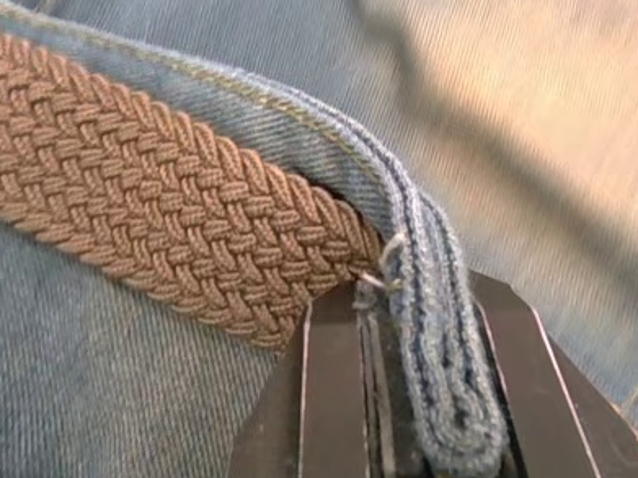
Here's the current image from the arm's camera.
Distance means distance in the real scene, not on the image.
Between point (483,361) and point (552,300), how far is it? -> 3.5 inches
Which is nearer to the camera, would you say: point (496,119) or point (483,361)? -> point (483,361)
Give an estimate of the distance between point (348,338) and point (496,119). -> 4.4 inches
